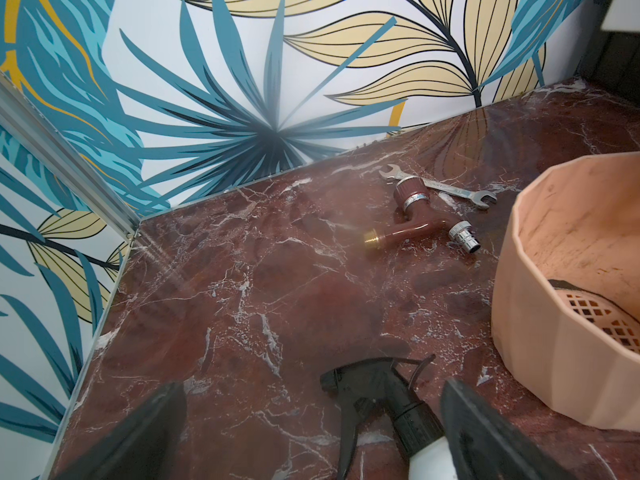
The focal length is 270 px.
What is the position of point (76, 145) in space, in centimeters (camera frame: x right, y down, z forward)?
(-37.4, -13.6, 39.8)

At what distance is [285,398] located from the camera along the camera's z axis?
24.2 centimetres

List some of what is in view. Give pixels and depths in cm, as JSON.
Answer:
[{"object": "silver wrench", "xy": [457, 191], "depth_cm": 34.2}, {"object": "white spray bottle", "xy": [426, 457], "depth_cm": 16.7}, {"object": "brown tap fitting", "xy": [412, 226], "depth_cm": 30.3}]

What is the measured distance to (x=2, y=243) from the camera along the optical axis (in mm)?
306

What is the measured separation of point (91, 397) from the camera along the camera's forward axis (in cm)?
28.0

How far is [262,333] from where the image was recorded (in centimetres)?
28.5

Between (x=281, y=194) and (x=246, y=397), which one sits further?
(x=281, y=194)

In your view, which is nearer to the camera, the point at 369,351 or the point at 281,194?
the point at 369,351

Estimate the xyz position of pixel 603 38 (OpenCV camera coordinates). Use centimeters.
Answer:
(39.7, -26.5, 38.9)

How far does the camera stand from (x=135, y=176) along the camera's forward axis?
450mm

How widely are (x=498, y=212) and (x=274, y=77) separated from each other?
1.121 feet

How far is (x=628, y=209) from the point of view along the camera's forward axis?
0.623ft

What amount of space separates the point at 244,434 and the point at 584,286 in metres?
0.315

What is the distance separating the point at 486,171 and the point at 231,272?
0.355 metres

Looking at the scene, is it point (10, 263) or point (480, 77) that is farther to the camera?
point (480, 77)

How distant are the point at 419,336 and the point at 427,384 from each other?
0.038m

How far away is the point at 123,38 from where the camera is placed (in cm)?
32.8

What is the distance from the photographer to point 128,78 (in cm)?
35.6
